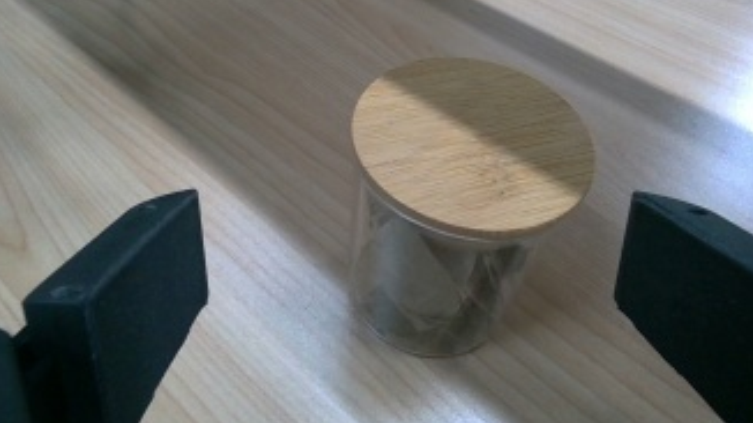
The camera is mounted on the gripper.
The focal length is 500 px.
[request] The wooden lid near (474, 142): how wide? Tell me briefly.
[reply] The wooden lid near (474, 142) is roughly 6.5 cm across.
